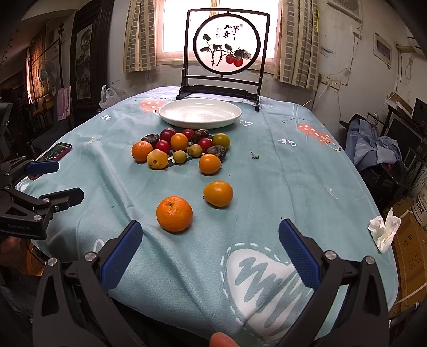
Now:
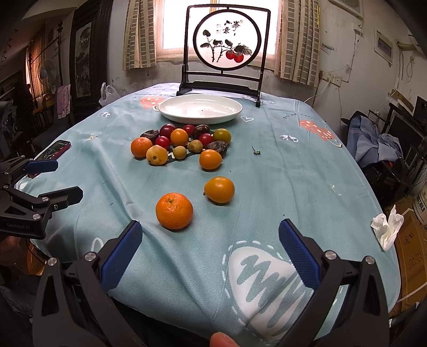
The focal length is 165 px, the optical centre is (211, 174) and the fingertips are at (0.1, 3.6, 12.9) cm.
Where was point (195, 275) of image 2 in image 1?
[194, 276]
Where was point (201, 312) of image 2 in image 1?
[200, 312]
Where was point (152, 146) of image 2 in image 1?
[152, 150]
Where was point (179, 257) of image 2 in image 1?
[178, 258]
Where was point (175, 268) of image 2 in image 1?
[175, 269]
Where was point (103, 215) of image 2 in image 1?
[104, 217]
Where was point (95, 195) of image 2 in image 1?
[96, 198]
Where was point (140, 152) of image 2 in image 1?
[140, 155]
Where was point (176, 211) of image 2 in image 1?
[176, 214]
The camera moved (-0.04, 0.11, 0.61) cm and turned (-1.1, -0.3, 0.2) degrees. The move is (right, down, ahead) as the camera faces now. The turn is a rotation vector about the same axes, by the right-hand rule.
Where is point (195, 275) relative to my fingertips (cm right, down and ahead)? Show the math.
Match in image 1: (194, 276)
Lens distortion: too large to triangulate
Estimated depth: about 13.1 cm
Right of the camera: about -1.5 cm
Down from the camera: about 9.4 cm
Offset = (right, down, depth) - fingertips = (-1.5, 9.4, 13.1) - (0.1, 3.6, 12.9) = (-1.6, 5.8, 0.2) cm
Would the fingertips close on that exact spot? no
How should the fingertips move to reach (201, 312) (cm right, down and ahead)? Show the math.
Match in image 1: (200, 312)
Lens distortion: too large to triangulate
Estimated depth: about 11.3 cm
Right of the camera: about -0.9 cm
Down from the camera: about 12.9 cm
Offset = (right, down, depth) - fingertips = (-0.9, 12.9, 11.3) - (0.1, 3.6, 12.9) = (-1.0, 9.3, -1.6) cm
Would the fingertips close on that exact spot? no
